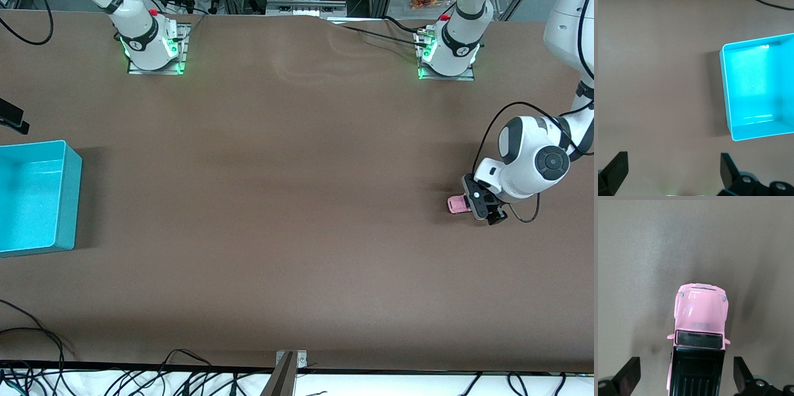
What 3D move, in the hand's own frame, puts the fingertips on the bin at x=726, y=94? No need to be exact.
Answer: Right: 0.15m, up: 0.03m, forward: 0.38m
